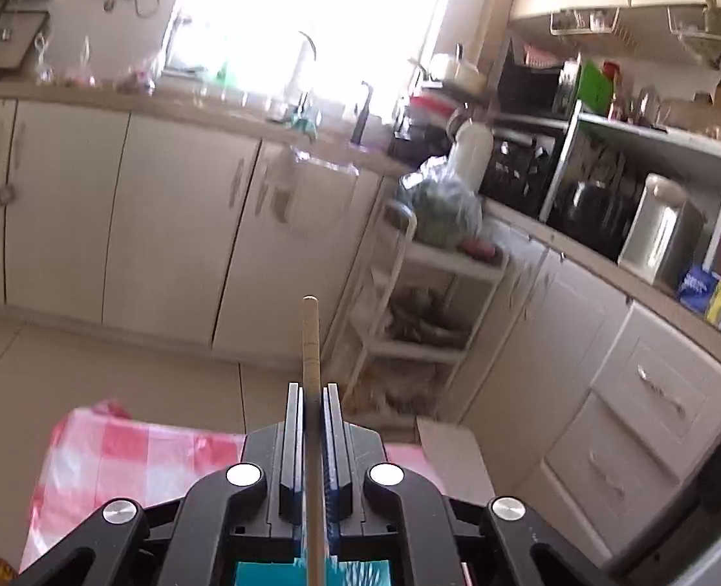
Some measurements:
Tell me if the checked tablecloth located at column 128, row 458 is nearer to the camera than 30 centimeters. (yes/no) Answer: No
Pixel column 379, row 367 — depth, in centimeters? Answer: 122.8 centimeters
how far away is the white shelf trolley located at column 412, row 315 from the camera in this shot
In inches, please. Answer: 44.9 inches
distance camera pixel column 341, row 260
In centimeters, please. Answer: 121.7 centimeters
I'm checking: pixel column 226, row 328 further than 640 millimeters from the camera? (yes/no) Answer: Yes
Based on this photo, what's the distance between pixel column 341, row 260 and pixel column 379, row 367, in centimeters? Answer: 35.0 centimeters
